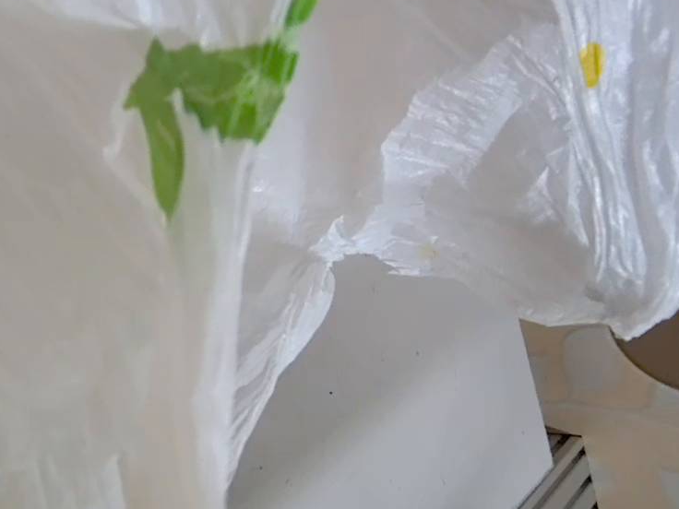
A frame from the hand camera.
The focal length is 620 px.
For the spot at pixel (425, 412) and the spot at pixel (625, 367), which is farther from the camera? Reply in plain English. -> Of the pair the spot at pixel (425, 412) and the spot at pixel (625, 367), the one farther out is the spot at pixel (625, 367).
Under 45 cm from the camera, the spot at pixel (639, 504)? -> Nope
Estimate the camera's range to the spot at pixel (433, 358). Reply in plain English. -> The distance between the camera and the spot at pixel (433, 358) comes out to 56 cm.
